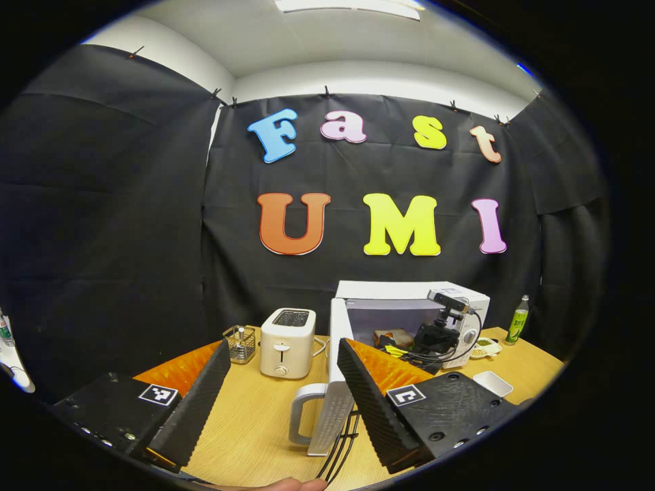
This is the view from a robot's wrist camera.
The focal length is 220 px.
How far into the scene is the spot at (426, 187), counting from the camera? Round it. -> about 0.90 meters
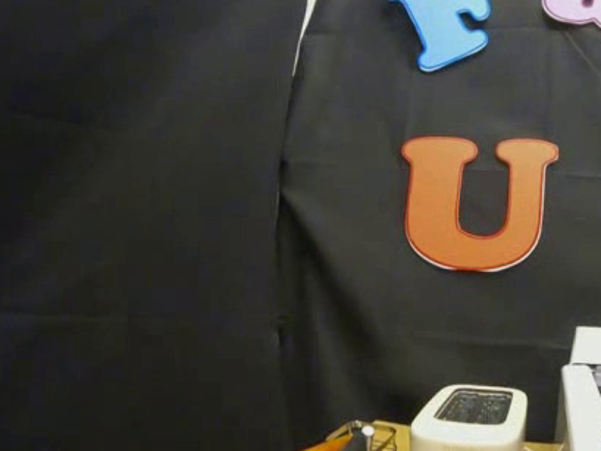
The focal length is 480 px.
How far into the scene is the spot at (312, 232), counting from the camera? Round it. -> about 0.97 meters
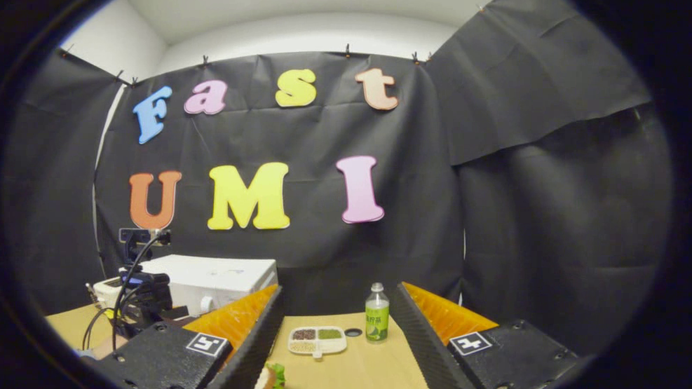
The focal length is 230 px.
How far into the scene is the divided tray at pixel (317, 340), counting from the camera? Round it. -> about 0.51 meters
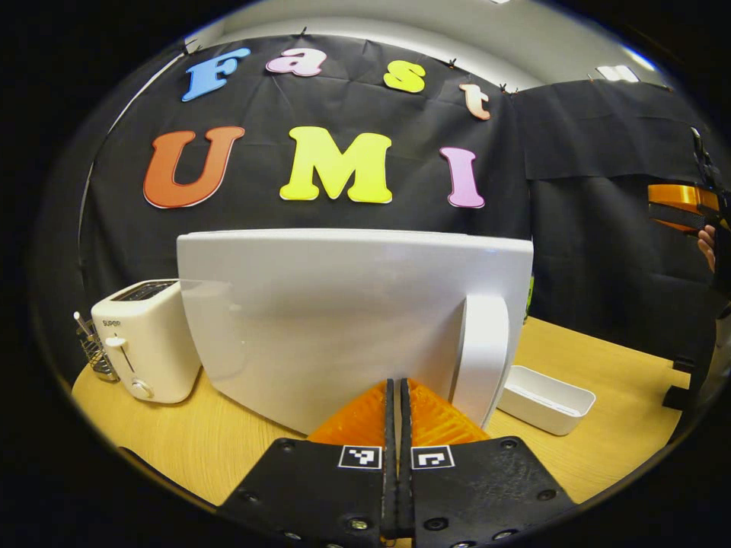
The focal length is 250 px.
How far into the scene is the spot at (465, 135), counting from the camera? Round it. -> about 0.79 meters
